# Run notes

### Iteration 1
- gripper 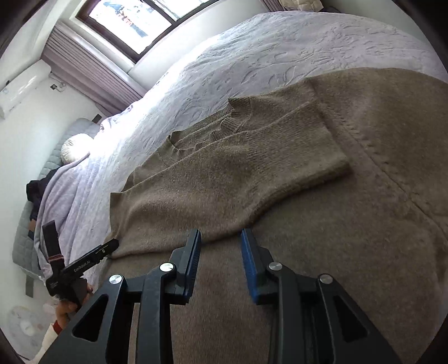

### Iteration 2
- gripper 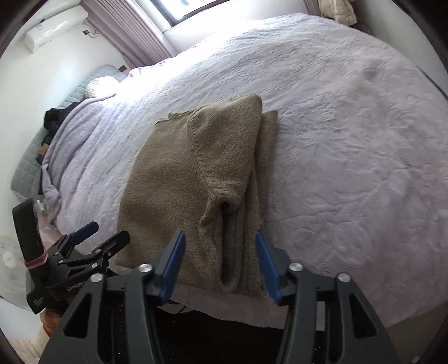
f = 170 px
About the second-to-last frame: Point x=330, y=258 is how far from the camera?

67 millimetres.

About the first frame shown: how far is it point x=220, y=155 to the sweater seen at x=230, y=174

32 millimetres.

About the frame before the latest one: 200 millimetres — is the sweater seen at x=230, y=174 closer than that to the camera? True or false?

True.

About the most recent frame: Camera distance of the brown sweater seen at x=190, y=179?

166 millimetres.

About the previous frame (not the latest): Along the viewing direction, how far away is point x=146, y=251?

172 millimetres.

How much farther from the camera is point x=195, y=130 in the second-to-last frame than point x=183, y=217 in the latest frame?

90 millimetres.

